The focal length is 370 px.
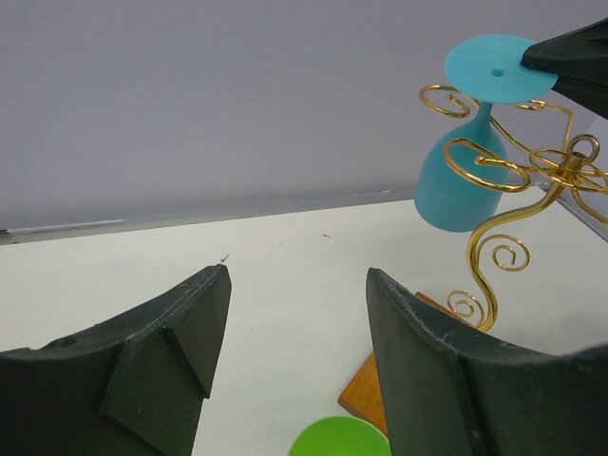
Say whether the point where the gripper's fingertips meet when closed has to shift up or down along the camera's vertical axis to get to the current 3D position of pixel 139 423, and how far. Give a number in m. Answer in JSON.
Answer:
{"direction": "down", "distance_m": 0.022}

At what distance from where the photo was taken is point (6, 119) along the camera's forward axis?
0.479 m

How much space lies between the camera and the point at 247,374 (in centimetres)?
45.5

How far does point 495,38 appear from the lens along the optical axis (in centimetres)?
26.9

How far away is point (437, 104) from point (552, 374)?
702 millimetres

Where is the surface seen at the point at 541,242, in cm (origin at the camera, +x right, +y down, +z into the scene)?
(45.6, 2.1, 72.1)

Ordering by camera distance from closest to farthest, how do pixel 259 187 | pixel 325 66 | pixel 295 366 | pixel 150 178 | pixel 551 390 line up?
pixel 551 390
pixel 295 366
pixel 325 66
pixel 150 178
pixel 259 187

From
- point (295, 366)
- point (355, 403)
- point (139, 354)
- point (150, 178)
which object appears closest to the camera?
point (139, 354)

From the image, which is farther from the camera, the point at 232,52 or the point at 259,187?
the point at 259,187

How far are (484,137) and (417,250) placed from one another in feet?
1.276

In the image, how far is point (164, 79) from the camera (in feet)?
1.650

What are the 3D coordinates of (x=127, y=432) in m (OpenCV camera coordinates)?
(-0.034, 0.038, 0.070)

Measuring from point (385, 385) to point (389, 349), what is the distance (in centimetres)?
1.4

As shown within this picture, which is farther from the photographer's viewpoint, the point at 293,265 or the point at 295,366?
the point at 293,265

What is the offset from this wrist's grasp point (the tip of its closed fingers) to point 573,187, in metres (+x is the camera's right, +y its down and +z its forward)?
(0.187, -0.047, 0.104)

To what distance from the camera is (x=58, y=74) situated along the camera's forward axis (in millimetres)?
461

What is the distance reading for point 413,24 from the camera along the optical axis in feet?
1.801

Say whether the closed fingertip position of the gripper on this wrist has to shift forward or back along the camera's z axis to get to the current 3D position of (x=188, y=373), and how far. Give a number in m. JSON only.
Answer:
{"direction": "back", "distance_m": 0.047}

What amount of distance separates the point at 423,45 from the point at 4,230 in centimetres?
72.7

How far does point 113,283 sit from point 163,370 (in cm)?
51.0

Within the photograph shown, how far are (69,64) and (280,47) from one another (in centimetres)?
27.0

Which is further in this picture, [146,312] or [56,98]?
[56,98]

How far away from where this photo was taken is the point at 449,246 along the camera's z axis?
2.224 ft

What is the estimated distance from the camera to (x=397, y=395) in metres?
0.097

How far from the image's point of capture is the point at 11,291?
50.0 centimetres

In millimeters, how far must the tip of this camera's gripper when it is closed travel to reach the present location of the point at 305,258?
462

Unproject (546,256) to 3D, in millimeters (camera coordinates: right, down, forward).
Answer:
(447, 47, 690)
